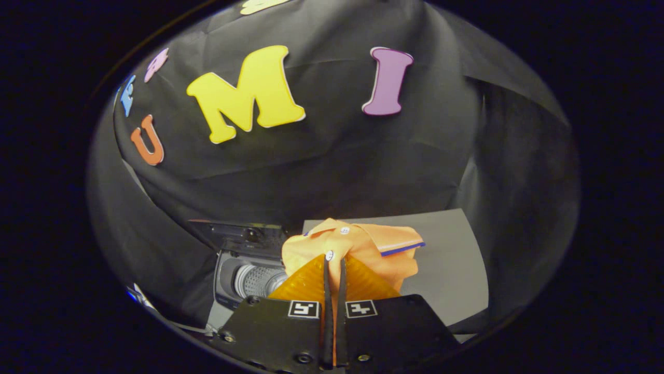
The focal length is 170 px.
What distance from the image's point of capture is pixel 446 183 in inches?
27.11

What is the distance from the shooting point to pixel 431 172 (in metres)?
0.649

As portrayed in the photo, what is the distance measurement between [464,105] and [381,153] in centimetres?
41.4

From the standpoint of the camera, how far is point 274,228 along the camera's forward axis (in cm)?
36.1

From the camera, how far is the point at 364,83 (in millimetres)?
378

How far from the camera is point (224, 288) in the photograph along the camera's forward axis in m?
0.413

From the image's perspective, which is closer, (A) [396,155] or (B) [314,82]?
(B) [314,82]

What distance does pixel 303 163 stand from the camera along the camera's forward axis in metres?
0.598

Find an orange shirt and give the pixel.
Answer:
(358, 244)

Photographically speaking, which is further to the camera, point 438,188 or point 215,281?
point 438,188

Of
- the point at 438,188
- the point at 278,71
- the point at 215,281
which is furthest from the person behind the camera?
the point at 438,188

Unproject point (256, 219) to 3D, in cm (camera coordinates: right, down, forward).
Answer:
(-47.1, 20.7, 87.9)

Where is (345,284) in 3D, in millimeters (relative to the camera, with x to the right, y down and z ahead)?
(6, 72, 93)

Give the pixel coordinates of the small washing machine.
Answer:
(244, 280)

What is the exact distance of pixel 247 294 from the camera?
0.449m

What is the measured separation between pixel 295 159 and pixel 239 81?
37.4 cm

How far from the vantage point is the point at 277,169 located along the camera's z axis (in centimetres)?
60.8

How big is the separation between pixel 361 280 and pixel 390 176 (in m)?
0.617

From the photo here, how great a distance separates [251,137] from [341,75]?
0.360 m

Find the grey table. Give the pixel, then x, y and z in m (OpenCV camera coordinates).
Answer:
(451, 259), at (0.245, 0.175, 0.261)
